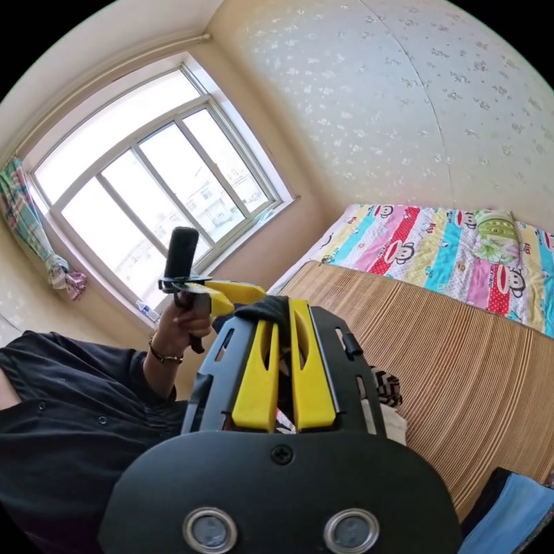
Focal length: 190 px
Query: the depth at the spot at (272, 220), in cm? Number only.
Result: 192.7
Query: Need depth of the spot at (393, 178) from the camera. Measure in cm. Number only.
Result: 131.5
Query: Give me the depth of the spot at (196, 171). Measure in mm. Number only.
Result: 1670
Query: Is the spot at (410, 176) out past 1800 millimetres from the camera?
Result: no
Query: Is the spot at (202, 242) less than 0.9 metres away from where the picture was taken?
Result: no
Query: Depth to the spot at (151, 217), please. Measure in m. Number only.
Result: 1.553
